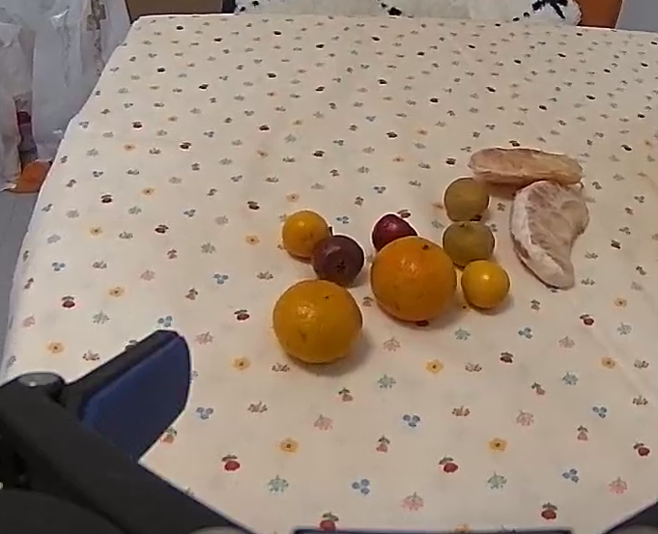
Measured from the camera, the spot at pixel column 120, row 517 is 7 centimeters away.
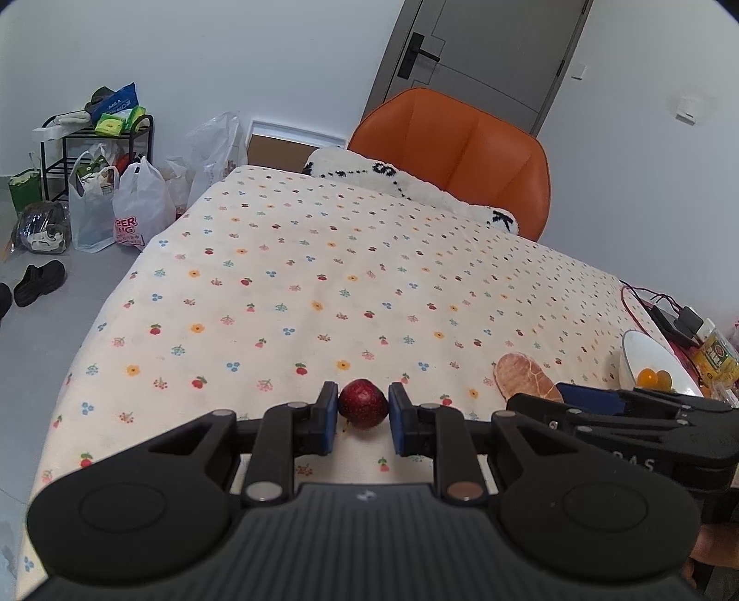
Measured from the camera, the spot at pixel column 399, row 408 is 12 centimeters away.
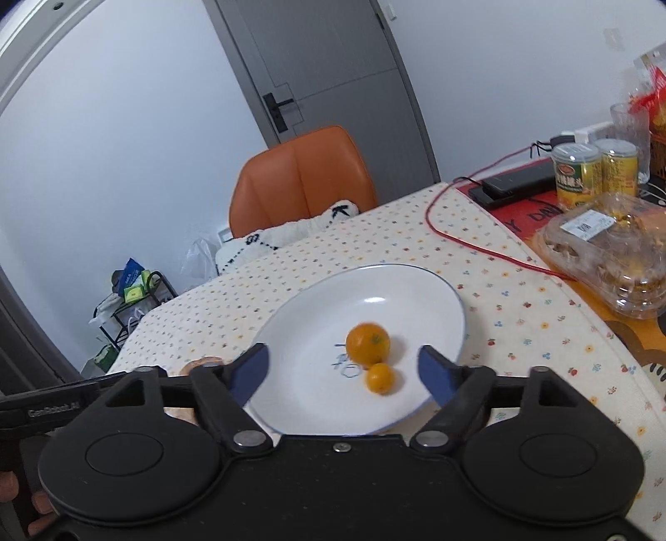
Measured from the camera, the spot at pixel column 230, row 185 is 165 centimeters away.
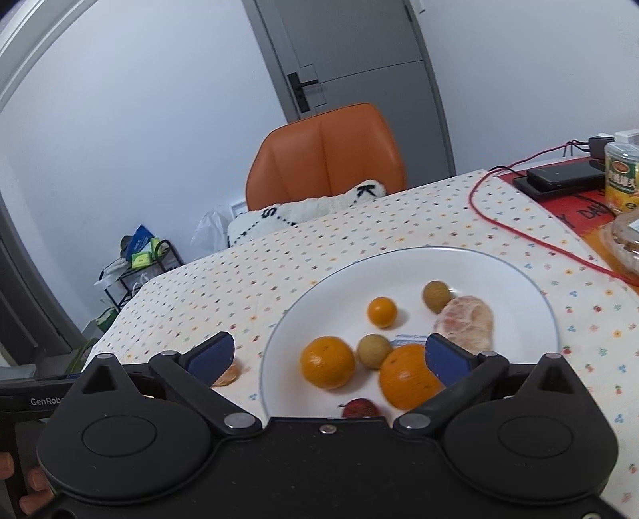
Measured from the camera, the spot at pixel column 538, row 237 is 27 centimeters away.
